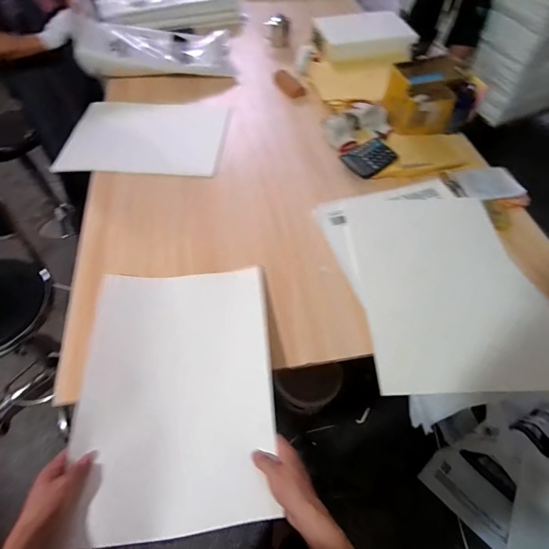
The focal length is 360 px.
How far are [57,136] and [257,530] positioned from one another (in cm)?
179.4

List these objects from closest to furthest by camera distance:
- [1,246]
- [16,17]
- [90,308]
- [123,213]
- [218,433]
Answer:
[218,433], [90,308], [123,213], [16,17], [1,246]

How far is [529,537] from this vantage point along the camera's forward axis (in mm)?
1249

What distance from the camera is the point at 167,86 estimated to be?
1.32m

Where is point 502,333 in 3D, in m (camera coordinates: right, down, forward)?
(0.486, 0.126, 0.779)

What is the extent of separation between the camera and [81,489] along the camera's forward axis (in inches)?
22.27

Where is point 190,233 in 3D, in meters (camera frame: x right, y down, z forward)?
(-0.228, -0.113, 0.961)

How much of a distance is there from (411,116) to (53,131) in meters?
1.48

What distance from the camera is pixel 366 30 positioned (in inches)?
55.30

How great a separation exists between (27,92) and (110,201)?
830mm

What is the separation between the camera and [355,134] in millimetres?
1156

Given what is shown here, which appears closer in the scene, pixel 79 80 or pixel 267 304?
pixel 267 304

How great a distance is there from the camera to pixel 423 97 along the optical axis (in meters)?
1.10

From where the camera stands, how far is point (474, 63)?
208.3 centimetres

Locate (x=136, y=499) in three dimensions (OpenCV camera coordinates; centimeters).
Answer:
(-23.6, 38.6, 60.8)

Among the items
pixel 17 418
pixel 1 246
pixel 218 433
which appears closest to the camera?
pixel 218 433

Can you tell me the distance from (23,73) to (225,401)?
4.806ft

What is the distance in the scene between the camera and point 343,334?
0.79 metres

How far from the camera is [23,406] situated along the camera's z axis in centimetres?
139.8

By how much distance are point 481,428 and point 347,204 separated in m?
1.02

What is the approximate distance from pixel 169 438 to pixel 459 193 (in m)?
0.95

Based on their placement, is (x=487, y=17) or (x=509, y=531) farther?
(x=487, y=17)

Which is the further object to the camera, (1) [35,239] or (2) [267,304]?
(1) [35,239]
